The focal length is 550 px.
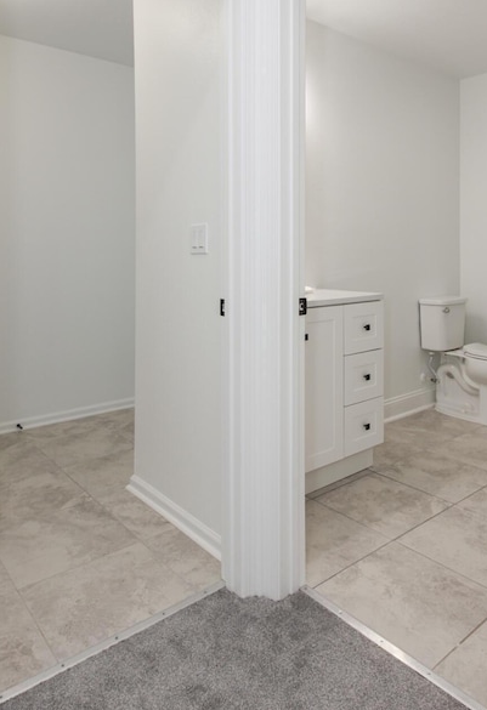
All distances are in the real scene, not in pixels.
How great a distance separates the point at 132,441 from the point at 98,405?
2.21 ft

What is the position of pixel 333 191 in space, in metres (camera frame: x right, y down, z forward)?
(0.55, -1.01, 3.22)

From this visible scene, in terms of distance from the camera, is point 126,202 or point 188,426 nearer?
point 188,426

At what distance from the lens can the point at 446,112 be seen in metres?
3.82

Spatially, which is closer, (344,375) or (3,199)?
(344,375)

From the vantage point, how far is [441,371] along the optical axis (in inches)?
153

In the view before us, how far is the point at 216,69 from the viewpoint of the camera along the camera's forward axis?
6.22 ft

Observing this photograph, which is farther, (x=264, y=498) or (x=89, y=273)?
(x=89, y=273)

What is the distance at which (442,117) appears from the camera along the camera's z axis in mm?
3797

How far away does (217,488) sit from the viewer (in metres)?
2.19

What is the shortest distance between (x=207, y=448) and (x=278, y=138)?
1.21 meters

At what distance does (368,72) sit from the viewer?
3266mm

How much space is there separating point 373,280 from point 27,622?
260cm

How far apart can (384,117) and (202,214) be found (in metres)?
2.02

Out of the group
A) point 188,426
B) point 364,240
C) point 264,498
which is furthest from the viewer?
point 364,240

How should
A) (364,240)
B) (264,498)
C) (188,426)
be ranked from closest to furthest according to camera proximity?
1. (264,498)
2. (188,426)
3. (364,240)

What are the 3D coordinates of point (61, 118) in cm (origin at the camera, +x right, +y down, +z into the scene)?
(-124, -161, 357)

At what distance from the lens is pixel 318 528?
2.40m

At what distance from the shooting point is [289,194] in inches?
67.1

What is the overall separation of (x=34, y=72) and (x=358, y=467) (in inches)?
124

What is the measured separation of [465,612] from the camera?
6.08 feet

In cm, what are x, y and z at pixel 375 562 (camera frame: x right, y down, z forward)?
(49, 75, 214)

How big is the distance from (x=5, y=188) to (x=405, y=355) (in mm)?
2873
